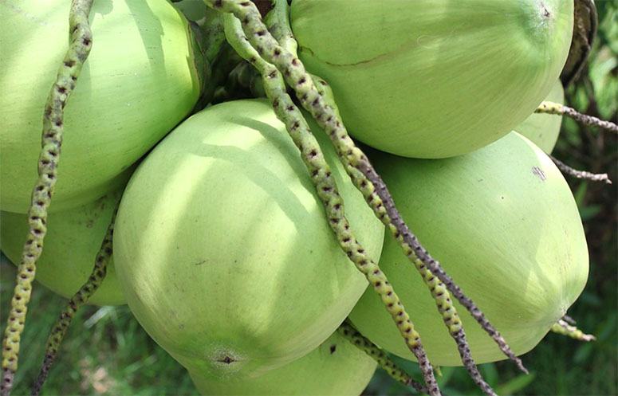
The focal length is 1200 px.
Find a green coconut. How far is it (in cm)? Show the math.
Location: (236, 244)
Edges: (205, 110), (265, 370)
Span in the image = sqrt((265 - 205)**2 + (370 - 110)**2) = 267 px
True span ~ 18.0 cm
Depth = focal length * true span / span in the image = 1200 * 18.0 / 267 = 80.9 cm
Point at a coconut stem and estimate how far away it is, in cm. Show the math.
Location: (422, 269)
Edges: (312, 76), (491, 394)
Span in the image = sqrt((491 - 312)**2 + (394 - 76)**2) = 365 px
True span ~ 24.5 cm
Depth = focal length * true span / span in the image = 1200 * 24.5 / 365 = 80.5 cm
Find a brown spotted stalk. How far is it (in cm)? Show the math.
Location: (580, 173)
Edges: (549, 157), (611, 182)
Span in the image = sqrt((611 - 549)**2 + (182 - 157)**2) = 67 px
True span ~ 5.4 cm
Depth = focal length * true span / span in the image = 1200 * 5.4 / 67 = 96.7 cm
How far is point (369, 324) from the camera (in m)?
0.925
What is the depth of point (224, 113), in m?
0.861
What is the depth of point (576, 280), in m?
0.908
